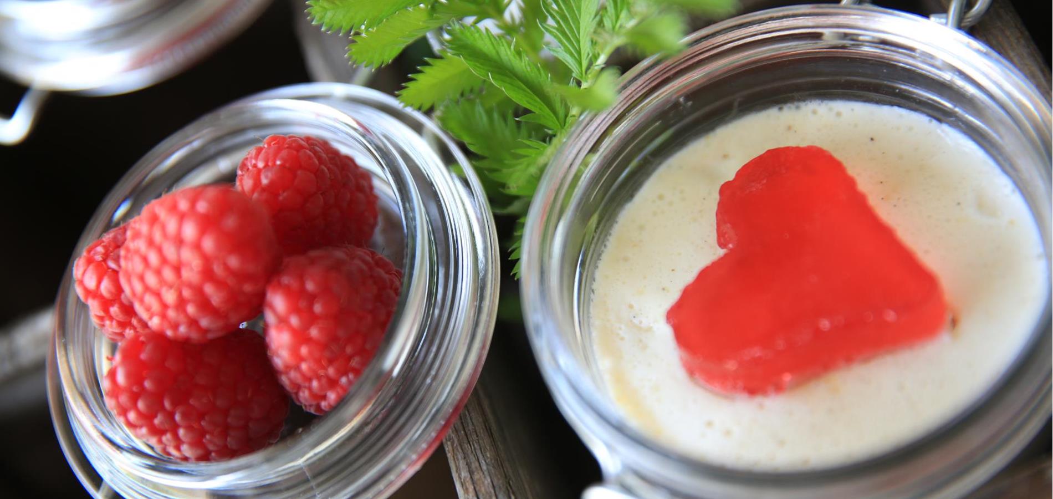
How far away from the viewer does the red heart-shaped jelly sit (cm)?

15.2

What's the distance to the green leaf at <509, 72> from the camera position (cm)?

17.0

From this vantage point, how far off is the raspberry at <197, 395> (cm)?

16.5

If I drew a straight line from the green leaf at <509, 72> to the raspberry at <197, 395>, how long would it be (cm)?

5.8

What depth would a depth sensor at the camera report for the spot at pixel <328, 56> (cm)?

21.5

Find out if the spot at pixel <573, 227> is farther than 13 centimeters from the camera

yes

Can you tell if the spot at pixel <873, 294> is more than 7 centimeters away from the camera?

yes

